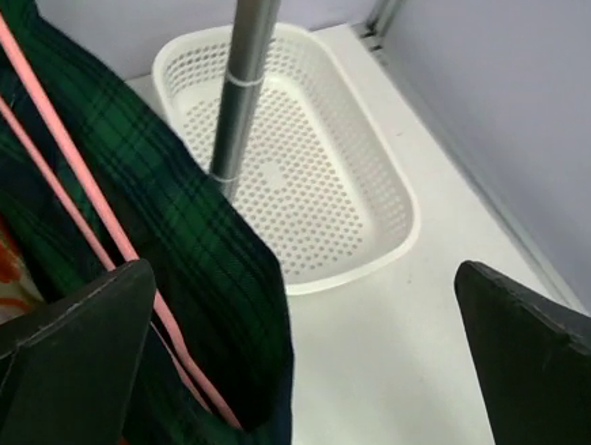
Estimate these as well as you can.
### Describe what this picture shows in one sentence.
Dark green and blue plaid fabric with pink straps hangs near a metal pole, with an empty white perforated plastic basket on a pale surface behind it and dark gripper fingers at the edges.

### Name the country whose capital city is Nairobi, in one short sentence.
Nairobi is the capital of Kenya.

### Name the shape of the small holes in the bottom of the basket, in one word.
Round

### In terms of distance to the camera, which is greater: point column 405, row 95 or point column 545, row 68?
Point column 405, row 95.

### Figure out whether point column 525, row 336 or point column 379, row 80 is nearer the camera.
Point column 525, row 336.

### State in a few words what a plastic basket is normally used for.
Holding or carrying items such as laundry

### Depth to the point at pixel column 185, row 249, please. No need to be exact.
Approximately 0.27m.

